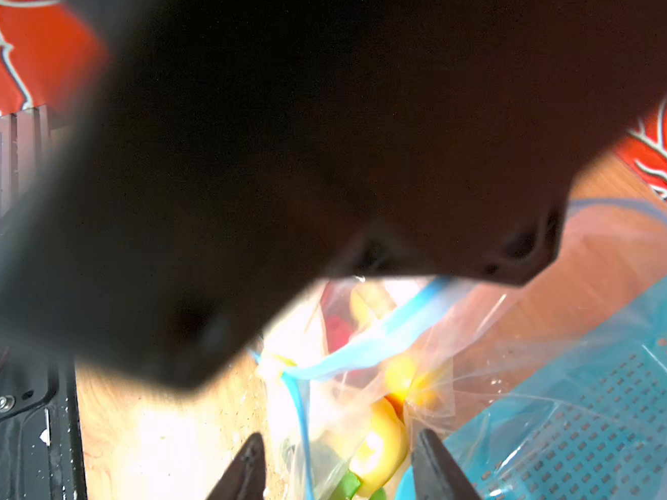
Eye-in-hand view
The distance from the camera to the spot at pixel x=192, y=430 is 32 cm.
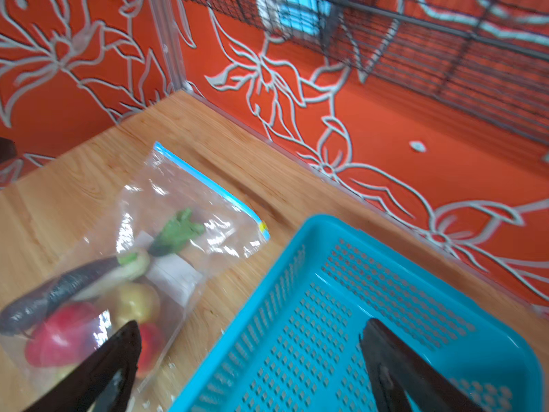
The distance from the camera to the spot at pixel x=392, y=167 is 42 cm.
